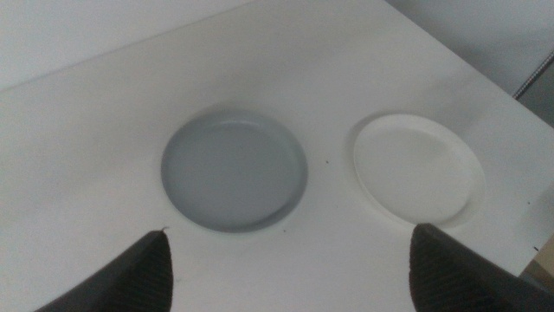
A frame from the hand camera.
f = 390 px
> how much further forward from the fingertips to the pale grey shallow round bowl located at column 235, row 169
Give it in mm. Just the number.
391
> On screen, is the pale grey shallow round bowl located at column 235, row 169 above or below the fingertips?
above
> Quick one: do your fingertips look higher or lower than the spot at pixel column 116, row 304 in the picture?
higher
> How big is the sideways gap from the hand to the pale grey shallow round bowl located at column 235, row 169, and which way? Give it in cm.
6.0 to the left
